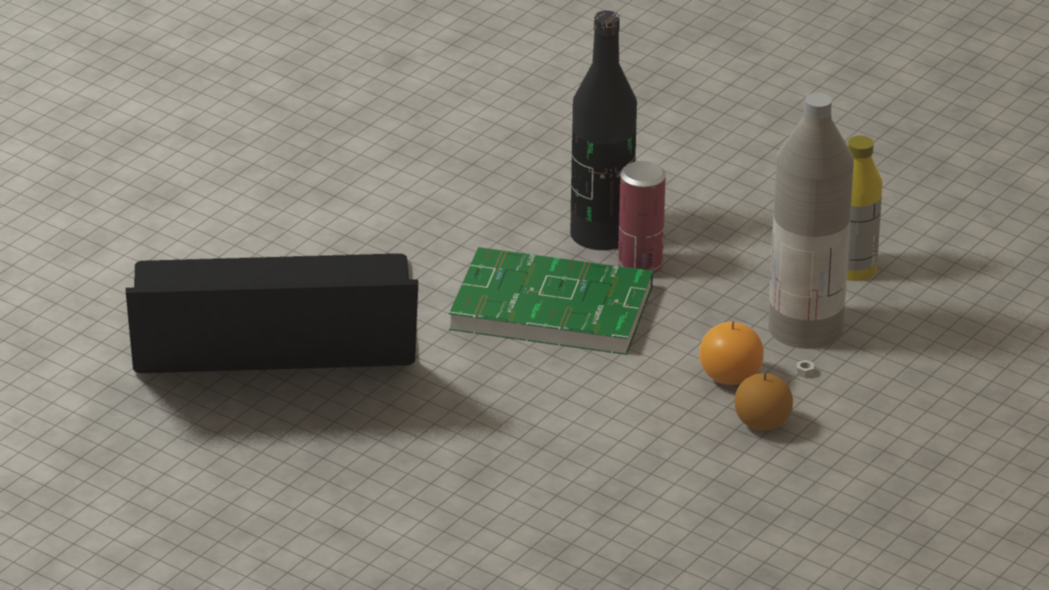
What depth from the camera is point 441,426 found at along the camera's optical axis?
4.85m

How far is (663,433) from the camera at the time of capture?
4843 mm

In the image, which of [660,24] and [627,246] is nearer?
[627,246]

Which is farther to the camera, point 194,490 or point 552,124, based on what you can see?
point 552,124

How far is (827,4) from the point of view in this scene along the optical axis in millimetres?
5639

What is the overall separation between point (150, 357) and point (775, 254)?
0.72m

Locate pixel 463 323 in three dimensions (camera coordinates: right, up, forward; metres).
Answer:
(-0.071, -0.033, 5.000)

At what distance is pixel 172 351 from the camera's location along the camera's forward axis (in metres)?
4.88

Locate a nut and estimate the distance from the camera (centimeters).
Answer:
[805,368], 493.2 centimeters

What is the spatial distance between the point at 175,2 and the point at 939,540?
146.0 cm

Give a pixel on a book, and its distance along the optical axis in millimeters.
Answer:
[551,300], 5019 millimeters

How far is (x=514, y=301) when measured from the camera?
5.02m

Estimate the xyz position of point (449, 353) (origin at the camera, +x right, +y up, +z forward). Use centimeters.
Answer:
(-8.7, -6.7, 496.9)

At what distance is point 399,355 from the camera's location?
492.4 cm

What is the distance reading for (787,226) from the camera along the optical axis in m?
4.90

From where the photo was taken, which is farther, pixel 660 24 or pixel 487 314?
pixel 660 24

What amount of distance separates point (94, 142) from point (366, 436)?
0.71 meters

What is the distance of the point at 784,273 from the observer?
4.94 m

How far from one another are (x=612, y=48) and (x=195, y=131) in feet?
2.04
